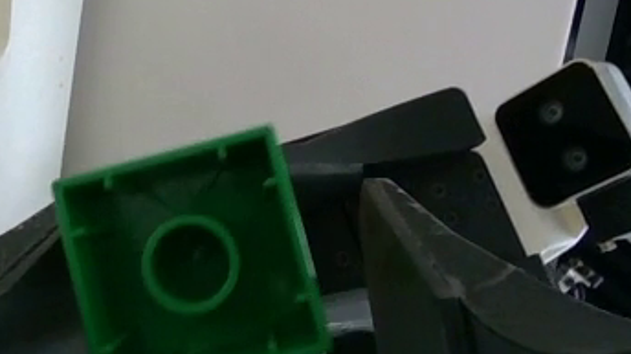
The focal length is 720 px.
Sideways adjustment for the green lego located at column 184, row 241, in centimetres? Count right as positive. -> -0.9
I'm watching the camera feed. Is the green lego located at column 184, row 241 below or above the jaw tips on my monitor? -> below
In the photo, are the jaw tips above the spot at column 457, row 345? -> yes
